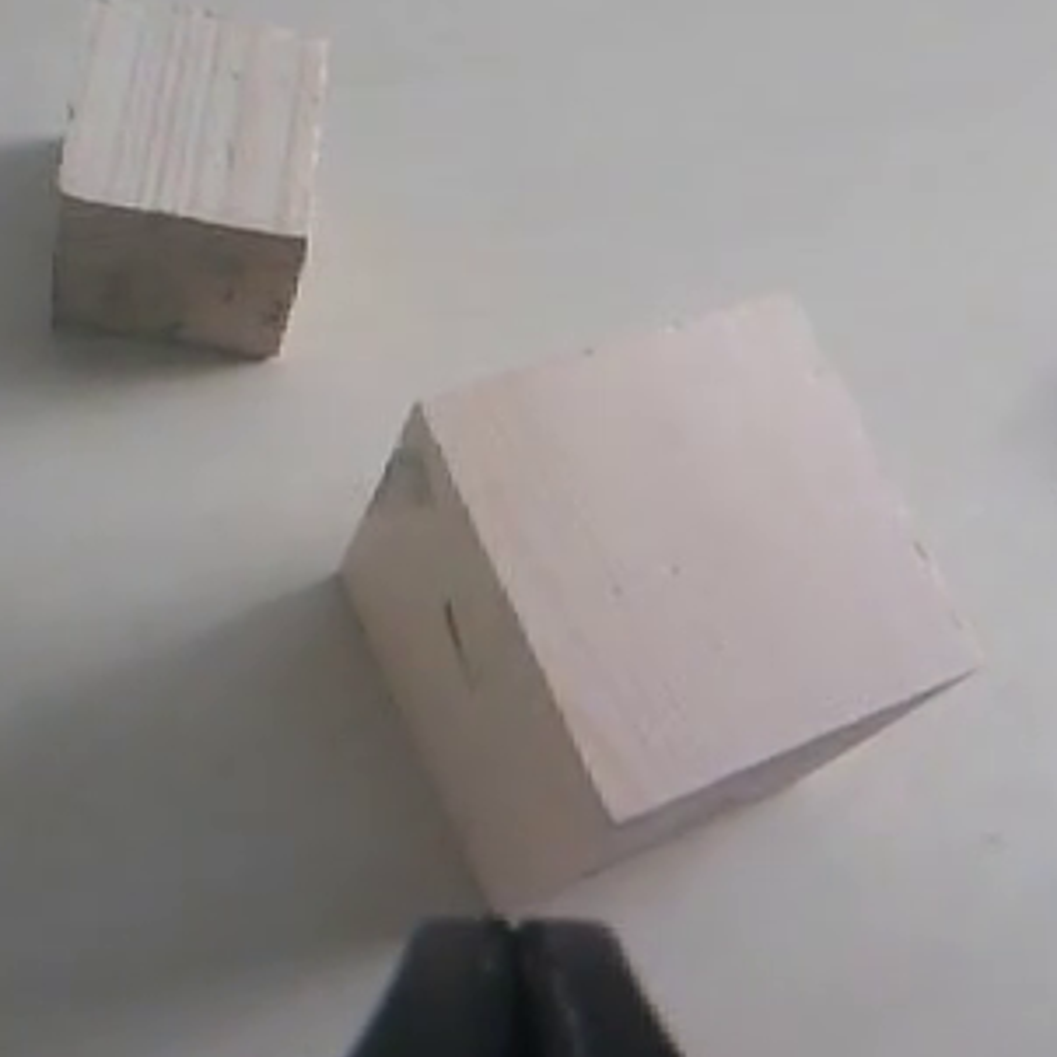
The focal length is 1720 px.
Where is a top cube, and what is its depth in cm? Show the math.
Pixel: (187, 162)
Edge pixels: (160, 337), (217, 20)
Size in pixels = sqrt((217 - 160)**2 + (337 - 20)**2) = 322 px
True size ~ 6.6 cm
Distance = focal length * true size / size in pixels = 1720 * 6.6 / 322 = 35.3 cm
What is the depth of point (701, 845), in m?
0.365
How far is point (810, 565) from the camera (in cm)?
30.3
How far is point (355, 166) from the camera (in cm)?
40.8
